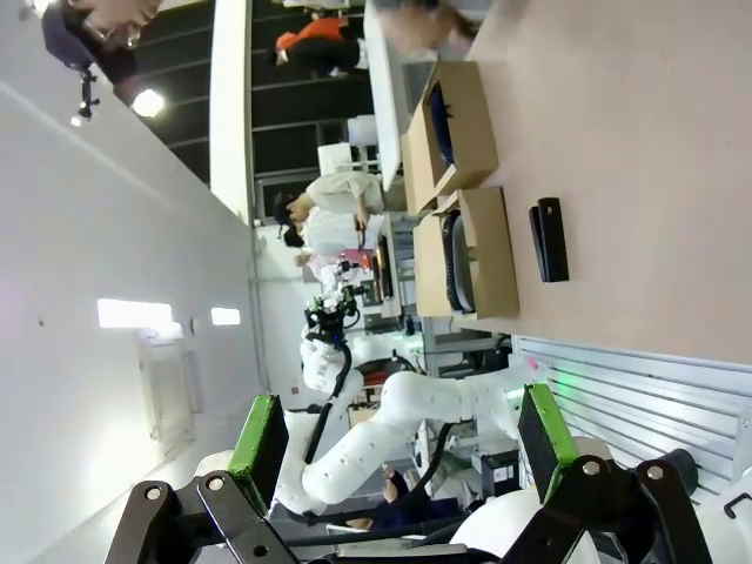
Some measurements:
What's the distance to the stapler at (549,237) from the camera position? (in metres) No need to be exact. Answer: 0.57 m or so.
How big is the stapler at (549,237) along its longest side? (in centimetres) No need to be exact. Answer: Roughly 12 cm.
